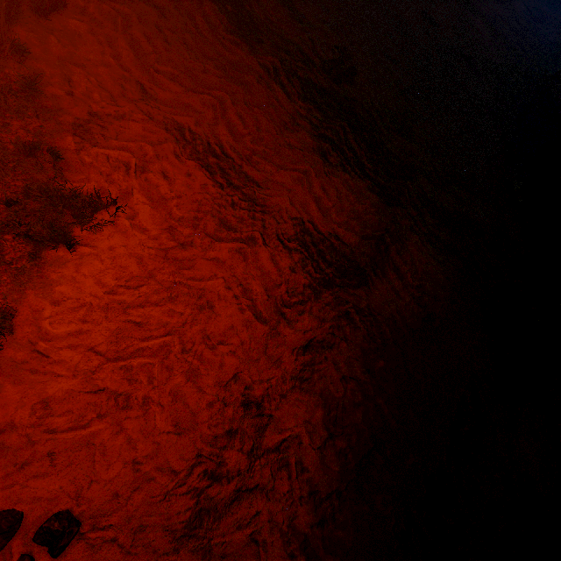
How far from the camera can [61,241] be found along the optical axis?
2.22 metres

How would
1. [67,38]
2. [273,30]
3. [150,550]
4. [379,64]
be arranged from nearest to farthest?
[150,550] → [67,38] → [273,30] → [379,64]

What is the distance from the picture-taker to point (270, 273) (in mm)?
2969

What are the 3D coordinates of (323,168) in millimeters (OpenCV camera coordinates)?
(607, -1563, 3924)

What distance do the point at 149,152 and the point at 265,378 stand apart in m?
2.50

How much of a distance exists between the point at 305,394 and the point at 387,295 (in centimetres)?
168

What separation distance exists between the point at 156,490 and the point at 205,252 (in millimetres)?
1909

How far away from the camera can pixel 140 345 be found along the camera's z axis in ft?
7.29

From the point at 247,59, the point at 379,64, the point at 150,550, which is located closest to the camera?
the point at 150,550

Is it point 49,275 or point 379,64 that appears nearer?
point 49,275

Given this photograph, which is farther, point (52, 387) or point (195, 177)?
point (195, 177)

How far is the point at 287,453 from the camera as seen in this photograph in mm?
2389

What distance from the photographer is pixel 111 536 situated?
178 centimetres

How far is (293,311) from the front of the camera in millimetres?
2922

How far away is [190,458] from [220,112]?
144 inches

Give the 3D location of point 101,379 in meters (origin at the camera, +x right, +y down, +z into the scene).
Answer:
(-1.30, 0.72, 2.03)

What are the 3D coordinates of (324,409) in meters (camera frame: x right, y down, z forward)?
(0.43, 1.25, 2.70)

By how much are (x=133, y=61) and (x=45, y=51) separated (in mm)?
799

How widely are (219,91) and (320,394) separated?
3.77m

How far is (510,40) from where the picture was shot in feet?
39.3

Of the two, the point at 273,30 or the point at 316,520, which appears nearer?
the point at 316,520

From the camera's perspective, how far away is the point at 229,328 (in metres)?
2.58

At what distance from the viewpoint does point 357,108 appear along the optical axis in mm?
4828
